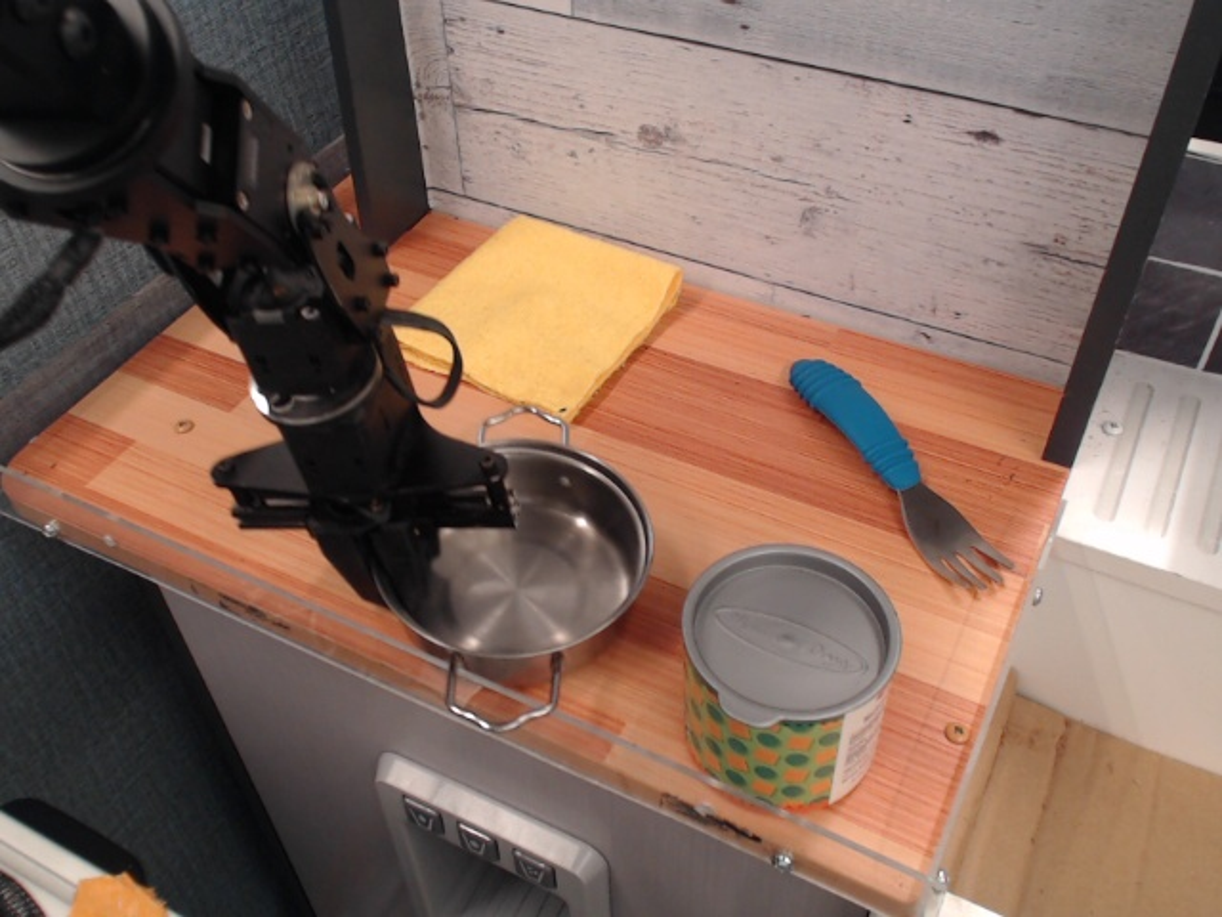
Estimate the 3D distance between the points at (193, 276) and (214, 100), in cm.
6.3
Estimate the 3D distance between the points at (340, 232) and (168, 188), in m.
0.072
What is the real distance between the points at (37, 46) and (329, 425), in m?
0.160
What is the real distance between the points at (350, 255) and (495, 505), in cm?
10.5
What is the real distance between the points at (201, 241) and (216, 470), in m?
0.130
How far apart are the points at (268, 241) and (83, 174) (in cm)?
6.3
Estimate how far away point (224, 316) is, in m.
0.331
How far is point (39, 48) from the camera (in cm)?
20.4
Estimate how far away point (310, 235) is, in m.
0.304
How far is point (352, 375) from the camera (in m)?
0.353
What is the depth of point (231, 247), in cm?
29.3
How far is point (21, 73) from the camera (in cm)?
20.5
